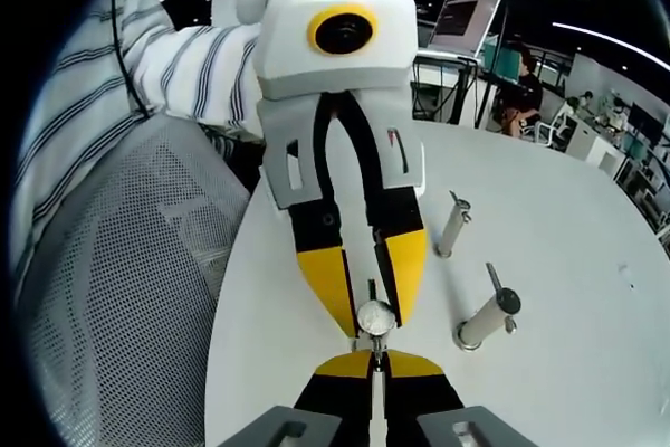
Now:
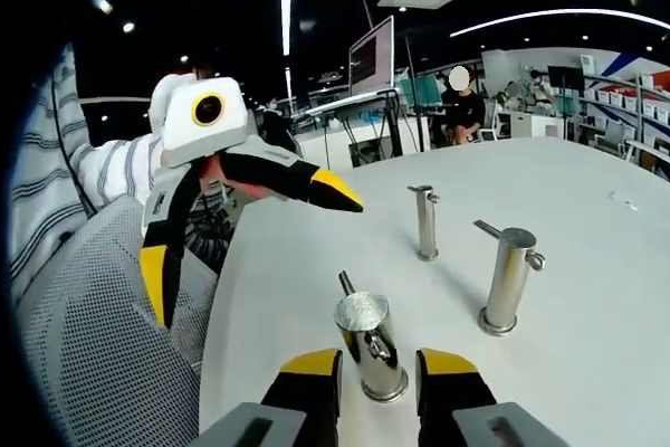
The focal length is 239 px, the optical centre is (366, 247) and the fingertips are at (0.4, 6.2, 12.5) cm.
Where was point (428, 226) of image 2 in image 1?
[452, 231]
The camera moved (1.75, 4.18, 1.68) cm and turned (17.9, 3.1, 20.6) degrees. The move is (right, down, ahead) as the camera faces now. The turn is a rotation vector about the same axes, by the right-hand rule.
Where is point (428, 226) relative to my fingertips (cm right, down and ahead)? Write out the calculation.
Match in image 1: (452, 231)
Lens distortion: small
Without the rotation = (452, 231) rotated by (-17.9, -3.1, -20.6) degrees = (441, 278)
Shift in y = 278 - 226 = 52 px
Pixels from centre = 278 - 247 = 31 px
Depth = (focal length * move down - pixels from centre * move ahead) / shift = (239 * 4.18 - 31 * 1.68) / 52 = (999.02 - 52.08) / 52 = 946.94 / 52 = 18.2 cm
Right of the camera = (x - centre x) * depth / focal length = (428 - 366) * 18.2 / 239 = 4.7 cm
Down from the camera = (y - centre y) * depth / focal length = (226 - 247) * 18.2 / 239 = -1.6 cm
Offset = (right, down, depth) - fingertips = (4.7, -1.6, 18.2) - (0.4, 6.2, 12.5) = (4.3, -7.8, 5.7) cm
Between the fingers? no
